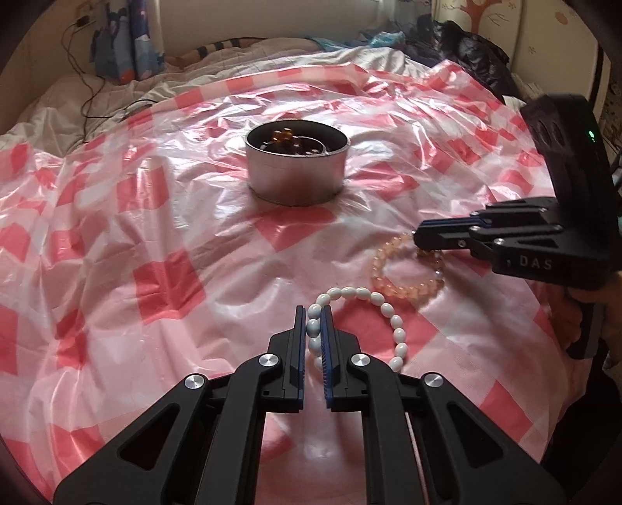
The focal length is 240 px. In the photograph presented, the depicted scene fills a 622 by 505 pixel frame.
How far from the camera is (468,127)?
13.98 inches

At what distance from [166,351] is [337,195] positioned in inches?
7.20

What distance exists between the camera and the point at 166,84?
0.477 meters

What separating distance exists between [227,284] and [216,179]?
0.119 metres

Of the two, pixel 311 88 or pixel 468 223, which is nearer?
pixel 468 223

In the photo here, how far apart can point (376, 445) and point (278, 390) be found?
0.122 feet

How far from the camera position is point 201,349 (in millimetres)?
125

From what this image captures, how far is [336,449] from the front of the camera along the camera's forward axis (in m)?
0.084

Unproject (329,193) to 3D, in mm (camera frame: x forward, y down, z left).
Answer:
(210, -53, -18)

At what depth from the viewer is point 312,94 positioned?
1.345 feet

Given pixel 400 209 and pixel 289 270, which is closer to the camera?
pixel 289 270

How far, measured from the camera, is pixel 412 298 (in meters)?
0.151

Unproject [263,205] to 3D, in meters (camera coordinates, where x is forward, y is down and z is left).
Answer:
(0.198, -0.040, 0.039)

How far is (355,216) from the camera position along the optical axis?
190 mm

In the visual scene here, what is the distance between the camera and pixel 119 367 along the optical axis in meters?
0.101

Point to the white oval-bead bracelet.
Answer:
(389, 315)

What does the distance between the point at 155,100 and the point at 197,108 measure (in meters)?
0.260

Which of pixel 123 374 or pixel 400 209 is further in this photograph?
pixel 400 209
